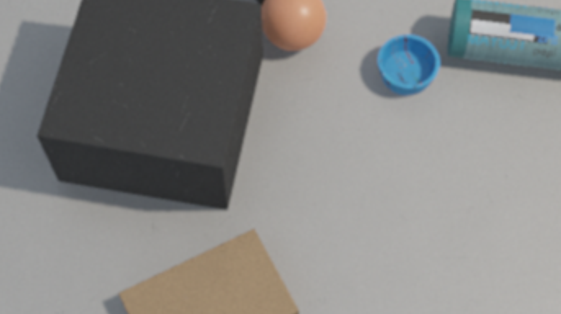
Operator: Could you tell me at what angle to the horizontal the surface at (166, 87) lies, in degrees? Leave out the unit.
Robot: 0
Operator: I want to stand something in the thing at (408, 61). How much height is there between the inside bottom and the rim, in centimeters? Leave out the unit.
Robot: 2.1
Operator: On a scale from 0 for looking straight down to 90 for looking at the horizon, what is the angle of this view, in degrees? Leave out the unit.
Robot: 26
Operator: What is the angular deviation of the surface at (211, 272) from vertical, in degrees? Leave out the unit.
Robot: 90
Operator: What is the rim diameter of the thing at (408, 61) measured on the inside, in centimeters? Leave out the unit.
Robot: 5.6
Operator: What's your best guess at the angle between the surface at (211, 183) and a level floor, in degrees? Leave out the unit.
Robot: 90
